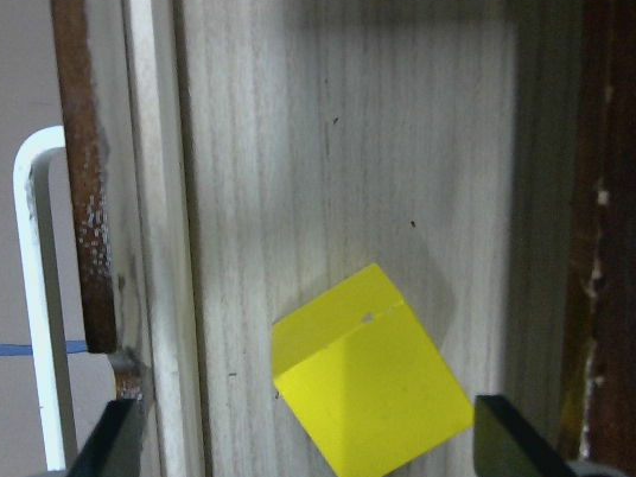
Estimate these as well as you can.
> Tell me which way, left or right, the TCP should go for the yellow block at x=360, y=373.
Right.
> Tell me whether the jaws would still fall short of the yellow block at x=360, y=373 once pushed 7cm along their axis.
No.
